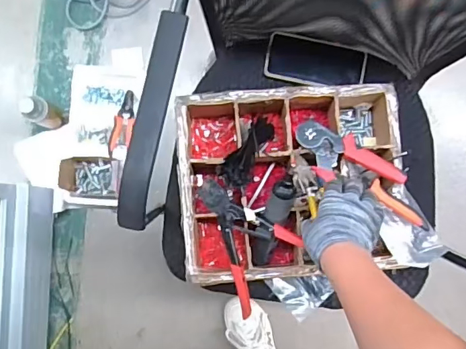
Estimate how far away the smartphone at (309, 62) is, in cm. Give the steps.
Opposite edges: (266, 53), (365, 74)
Physical size parallel to the image plane ≈ 17.1 cm
Apparent size = √((365 - 266)² + (74 - 53)²) = 101 px
Focal length ≈ 480 px
Depth = focal length × physical size / apparent size = 480 × 17.1 / 101 = 81.3 cm
